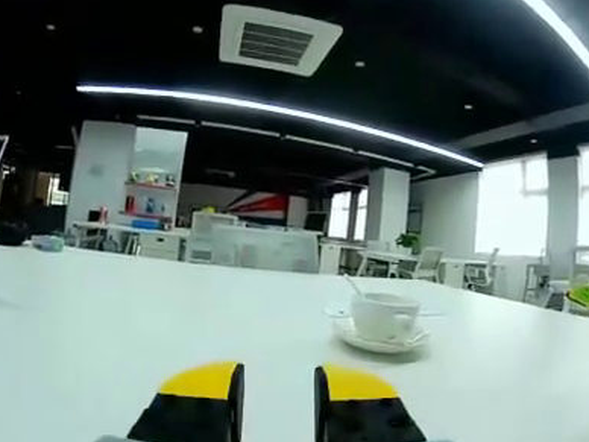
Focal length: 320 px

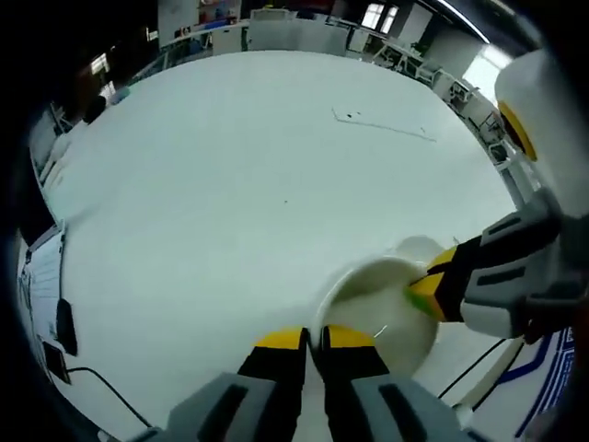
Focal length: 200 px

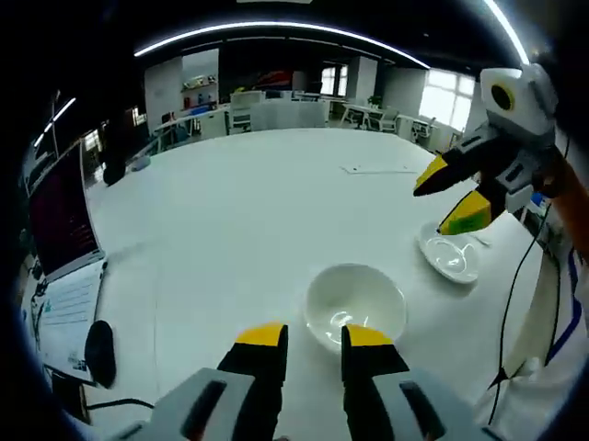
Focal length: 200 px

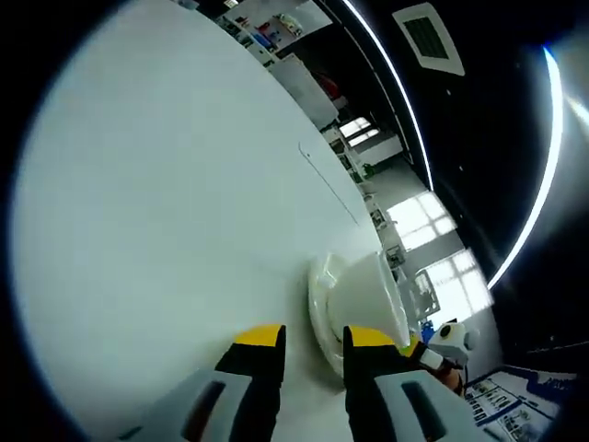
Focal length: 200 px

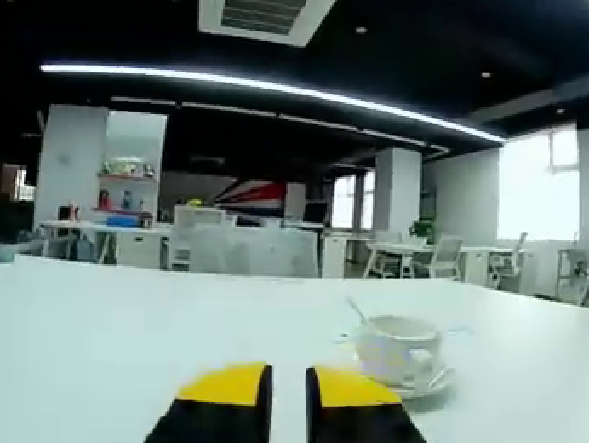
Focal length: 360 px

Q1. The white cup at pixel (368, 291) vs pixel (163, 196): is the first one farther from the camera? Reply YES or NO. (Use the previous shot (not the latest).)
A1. YES

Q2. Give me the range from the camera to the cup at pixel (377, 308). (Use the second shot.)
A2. 0.4 feet

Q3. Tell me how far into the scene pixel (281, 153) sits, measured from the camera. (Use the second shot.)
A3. 0.9 feet

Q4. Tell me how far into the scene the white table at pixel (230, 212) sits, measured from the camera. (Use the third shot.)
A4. 1.1 feet

